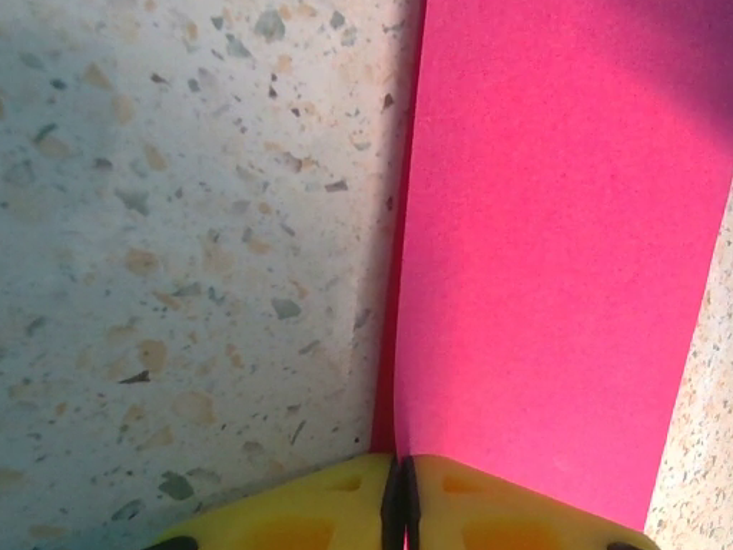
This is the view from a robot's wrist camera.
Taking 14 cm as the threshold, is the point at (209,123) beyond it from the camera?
no

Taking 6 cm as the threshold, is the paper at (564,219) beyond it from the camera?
yes

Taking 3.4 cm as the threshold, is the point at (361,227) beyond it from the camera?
yes

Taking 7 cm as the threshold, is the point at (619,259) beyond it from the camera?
yes

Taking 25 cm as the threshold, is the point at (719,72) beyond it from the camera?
no

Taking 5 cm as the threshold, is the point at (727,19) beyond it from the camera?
yes

